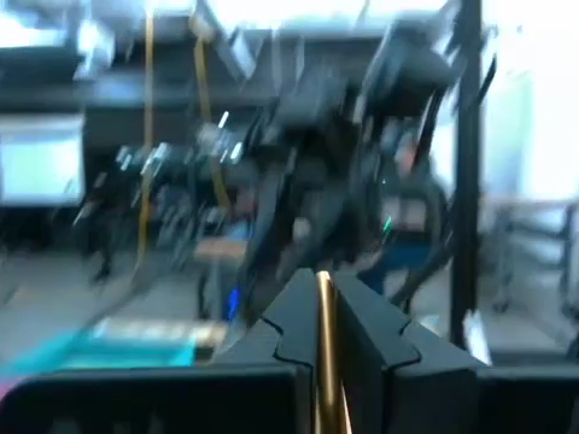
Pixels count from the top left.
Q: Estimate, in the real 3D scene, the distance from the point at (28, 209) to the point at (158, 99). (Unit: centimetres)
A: about 207.9 centimetres
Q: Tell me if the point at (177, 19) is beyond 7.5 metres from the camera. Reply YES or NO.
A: NO
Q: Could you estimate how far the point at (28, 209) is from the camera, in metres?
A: about 4.561 metres
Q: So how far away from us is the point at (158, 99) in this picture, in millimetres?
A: about 4180 millimetres
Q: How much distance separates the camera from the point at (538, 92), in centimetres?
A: about 389.3 centimetres
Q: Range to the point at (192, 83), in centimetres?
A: about 415.7 centimetres
